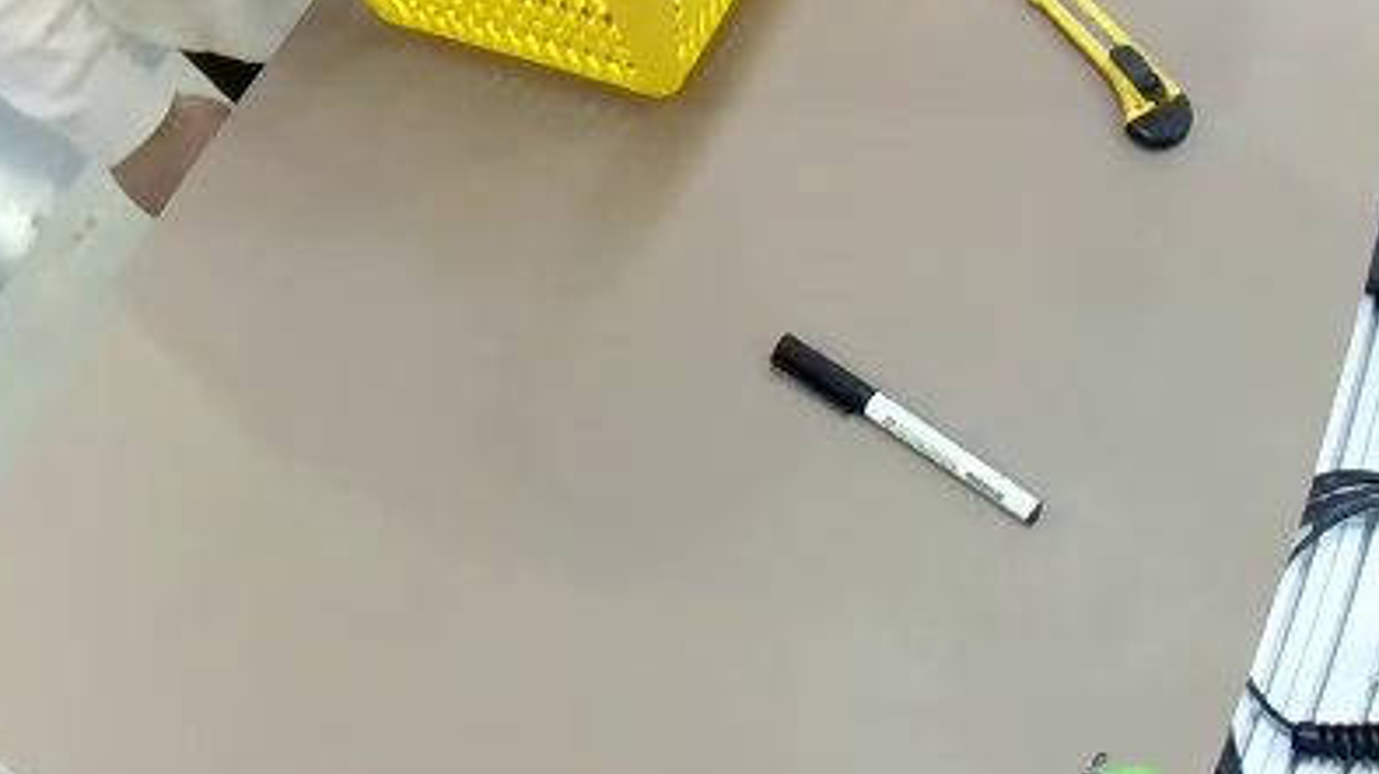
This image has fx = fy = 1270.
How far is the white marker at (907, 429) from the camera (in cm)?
55.4
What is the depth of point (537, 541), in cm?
55.3
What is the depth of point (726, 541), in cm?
54.1
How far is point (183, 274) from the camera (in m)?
0.641
